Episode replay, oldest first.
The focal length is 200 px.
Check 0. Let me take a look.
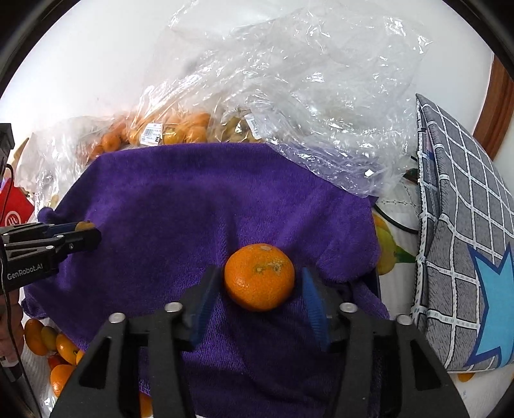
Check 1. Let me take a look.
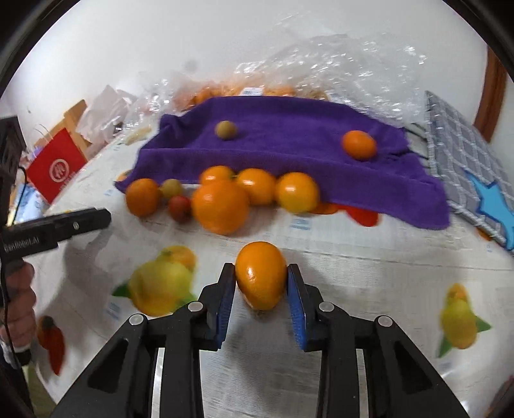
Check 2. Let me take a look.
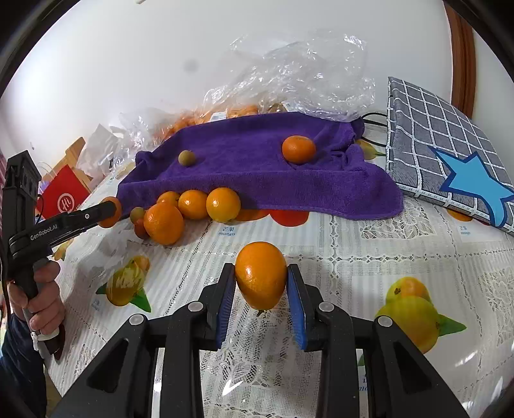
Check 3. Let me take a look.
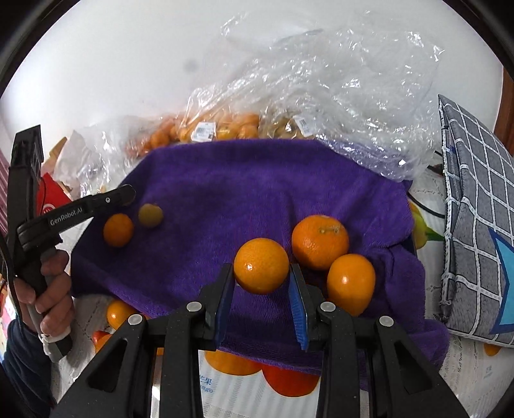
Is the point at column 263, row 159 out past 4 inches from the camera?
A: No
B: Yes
B
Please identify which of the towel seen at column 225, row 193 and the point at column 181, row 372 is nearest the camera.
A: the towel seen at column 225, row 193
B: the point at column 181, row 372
B
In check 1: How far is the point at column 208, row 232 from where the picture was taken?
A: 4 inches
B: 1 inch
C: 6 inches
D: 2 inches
C
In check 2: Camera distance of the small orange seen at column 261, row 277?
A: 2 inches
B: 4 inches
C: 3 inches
B
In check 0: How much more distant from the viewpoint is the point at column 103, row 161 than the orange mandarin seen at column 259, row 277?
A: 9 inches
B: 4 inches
B
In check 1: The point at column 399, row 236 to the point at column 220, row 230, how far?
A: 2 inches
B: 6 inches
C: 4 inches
B
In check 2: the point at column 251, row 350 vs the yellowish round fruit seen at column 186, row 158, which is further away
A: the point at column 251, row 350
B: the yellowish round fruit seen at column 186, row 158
B
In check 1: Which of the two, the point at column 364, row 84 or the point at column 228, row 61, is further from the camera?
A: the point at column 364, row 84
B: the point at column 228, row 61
B
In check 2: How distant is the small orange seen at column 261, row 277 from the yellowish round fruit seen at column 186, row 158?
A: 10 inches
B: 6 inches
A
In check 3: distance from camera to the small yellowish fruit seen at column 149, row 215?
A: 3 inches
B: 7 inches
B
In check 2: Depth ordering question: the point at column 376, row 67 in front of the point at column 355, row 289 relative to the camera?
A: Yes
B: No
B
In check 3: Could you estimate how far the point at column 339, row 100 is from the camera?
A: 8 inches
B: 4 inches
A
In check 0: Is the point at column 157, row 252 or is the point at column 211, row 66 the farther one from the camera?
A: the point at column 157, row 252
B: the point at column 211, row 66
B
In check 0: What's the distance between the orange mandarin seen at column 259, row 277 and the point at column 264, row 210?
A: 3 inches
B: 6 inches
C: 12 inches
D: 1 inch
A
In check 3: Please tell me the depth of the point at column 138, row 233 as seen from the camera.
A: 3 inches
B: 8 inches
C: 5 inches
B
